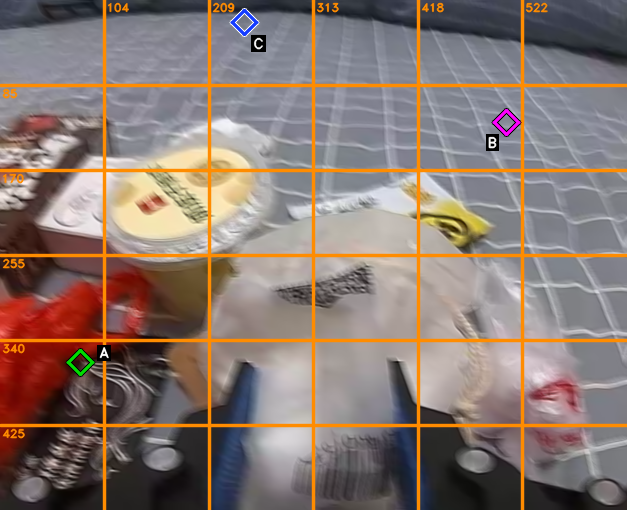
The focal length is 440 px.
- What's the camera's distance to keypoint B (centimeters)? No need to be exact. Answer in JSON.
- {"estimate_cm": 42}
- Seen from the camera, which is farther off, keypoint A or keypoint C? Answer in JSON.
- {"estimate": "keypoint C"}
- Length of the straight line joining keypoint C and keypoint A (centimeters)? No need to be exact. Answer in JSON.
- {"estimate_cm": 62}
